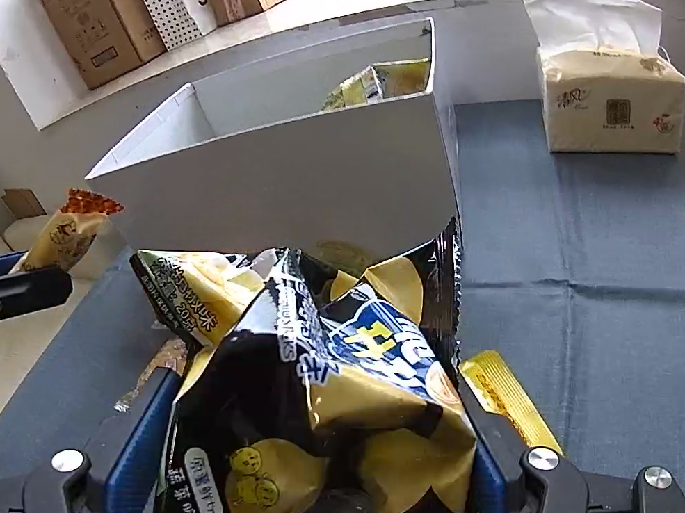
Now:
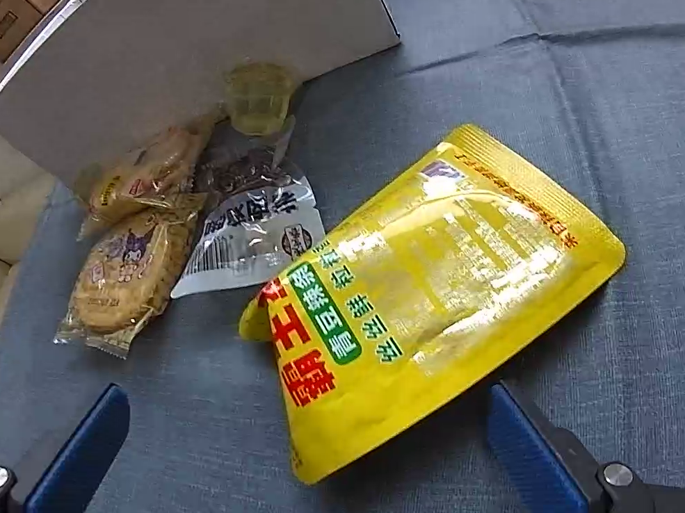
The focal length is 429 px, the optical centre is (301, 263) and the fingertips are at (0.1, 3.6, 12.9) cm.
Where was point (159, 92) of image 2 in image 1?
[253, 219]
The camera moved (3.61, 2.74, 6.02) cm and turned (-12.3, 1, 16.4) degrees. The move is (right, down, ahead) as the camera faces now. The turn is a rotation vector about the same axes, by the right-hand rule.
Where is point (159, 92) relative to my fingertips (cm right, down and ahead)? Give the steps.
Same point in image 1: (253, 219)
Lens distortion: too large to triangulate
Depth ≈ 24.1 cm
Right of the camera ≈ -8.8 cm
Down from the camera ≈ -10.6 cm
Offset = (right, down, depth) - fingertips = (-8.8, -10.6, 24.1) - (0.1, 3.6, 12.9) = (-8.9, -14.2, 11.2) cm
Would the fingertips close on that exact spot? no
